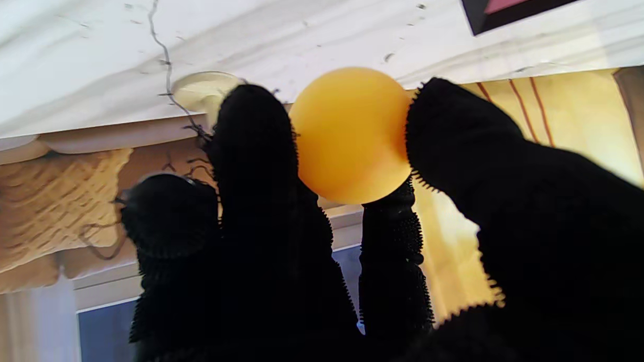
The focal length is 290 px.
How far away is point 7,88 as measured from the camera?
27.7 cm

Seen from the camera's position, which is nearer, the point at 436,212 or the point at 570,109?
the point at 436,212

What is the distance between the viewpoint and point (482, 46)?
1.409 ft

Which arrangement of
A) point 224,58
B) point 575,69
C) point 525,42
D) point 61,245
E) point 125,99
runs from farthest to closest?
1. point 575,69
2. point 61,245
3. point 525,42
4. point 125,99
5. point 224,58

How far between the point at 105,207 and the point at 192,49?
37.4 cm

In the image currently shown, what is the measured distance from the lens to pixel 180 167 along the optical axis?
0.529 meters

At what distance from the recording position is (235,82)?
1.179 feet

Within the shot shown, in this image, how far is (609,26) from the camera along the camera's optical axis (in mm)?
462

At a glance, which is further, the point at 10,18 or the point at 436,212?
the point at 436,212

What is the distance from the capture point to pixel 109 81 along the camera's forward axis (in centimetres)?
30.6

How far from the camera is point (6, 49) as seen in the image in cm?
23.2

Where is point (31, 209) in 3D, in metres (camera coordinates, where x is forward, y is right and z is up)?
(0.493, -0.512, -0.051)

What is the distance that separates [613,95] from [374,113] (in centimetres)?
98.0

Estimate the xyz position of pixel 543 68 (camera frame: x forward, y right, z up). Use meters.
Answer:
(0.593, 0.459, 0.233)

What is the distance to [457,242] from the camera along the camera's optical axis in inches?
22.08

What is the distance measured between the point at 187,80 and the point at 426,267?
1.619 ft

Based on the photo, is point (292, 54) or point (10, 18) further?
point (292, 54)

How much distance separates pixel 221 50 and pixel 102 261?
0.440m

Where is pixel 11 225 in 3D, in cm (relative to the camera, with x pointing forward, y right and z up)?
(48.4, -53.9, -7.7)

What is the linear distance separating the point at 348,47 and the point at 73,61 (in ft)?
0.930

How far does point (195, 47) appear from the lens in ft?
0.944

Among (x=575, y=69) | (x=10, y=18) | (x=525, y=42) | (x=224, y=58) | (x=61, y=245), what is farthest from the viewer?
(x=575, y=69)

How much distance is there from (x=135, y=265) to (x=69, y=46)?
1.263 feet
